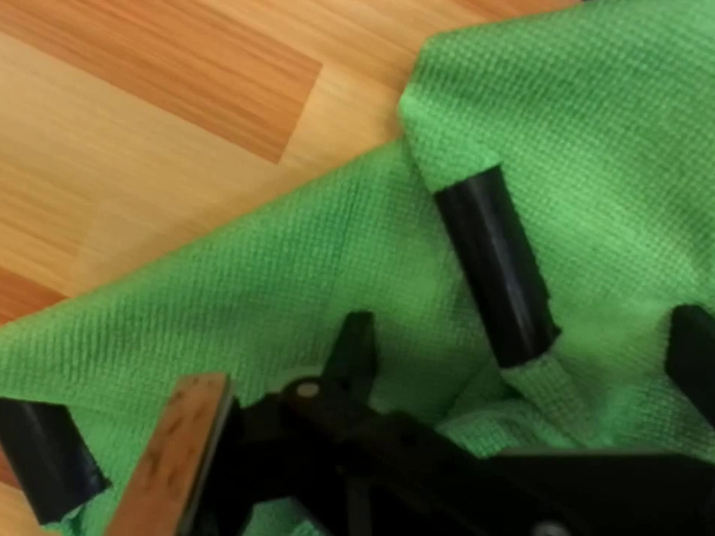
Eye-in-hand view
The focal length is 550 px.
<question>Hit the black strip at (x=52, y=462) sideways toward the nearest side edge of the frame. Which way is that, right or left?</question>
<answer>Left.</answer>
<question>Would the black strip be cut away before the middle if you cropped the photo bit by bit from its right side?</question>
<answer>No.</answer>
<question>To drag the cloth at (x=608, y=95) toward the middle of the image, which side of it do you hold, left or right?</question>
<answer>Left.</answer>
